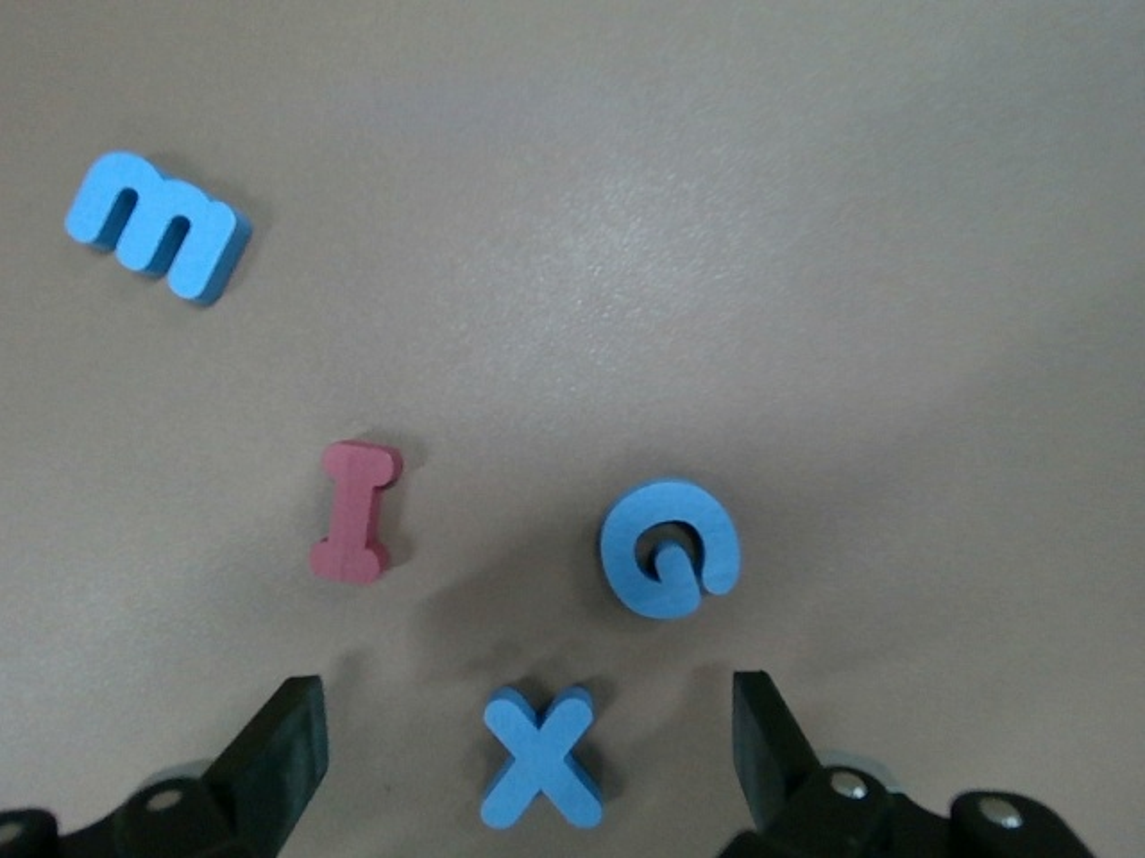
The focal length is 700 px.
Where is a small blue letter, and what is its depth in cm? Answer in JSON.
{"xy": [161, 224], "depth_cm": 15.8}
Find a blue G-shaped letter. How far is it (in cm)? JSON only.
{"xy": [666, 594], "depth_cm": 16.0}
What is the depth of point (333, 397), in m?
0.17
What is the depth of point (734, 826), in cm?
16.8
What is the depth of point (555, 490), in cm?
16.6
